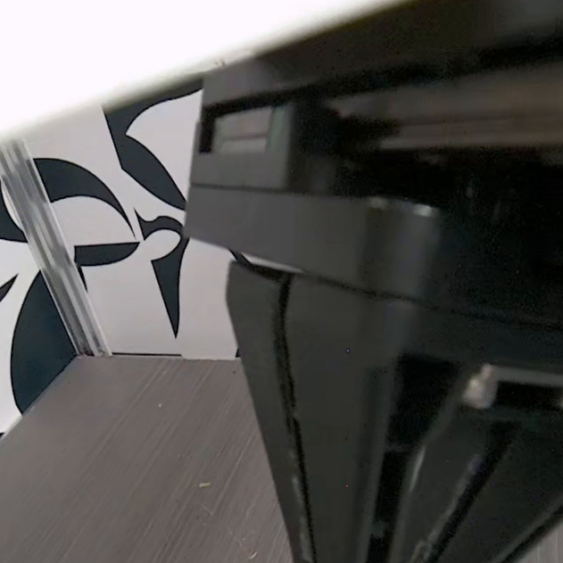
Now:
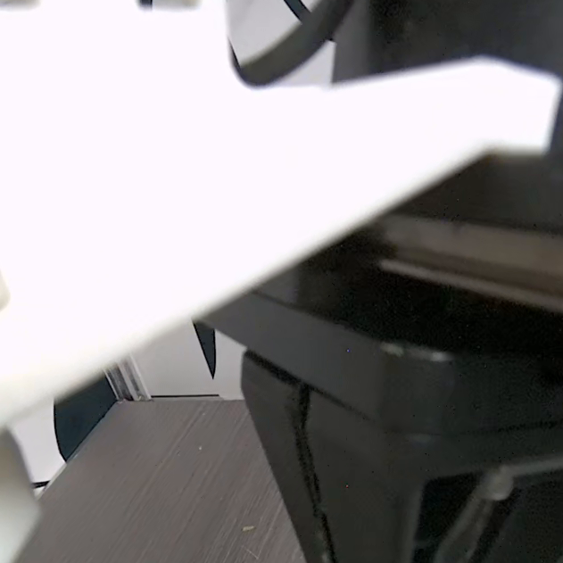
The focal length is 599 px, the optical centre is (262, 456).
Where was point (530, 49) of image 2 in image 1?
out of view
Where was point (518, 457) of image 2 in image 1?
moved
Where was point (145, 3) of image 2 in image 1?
out of view
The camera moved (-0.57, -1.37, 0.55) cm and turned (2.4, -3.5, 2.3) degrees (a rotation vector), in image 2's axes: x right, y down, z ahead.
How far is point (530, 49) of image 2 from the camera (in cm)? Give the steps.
Match in image 1: out of view, so can't triangulate
Depth ≈ 6.2 cm
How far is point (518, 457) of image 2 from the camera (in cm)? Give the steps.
Match in image 1: it moved, so can't triangulate
Depth ≈ 7.6 cm
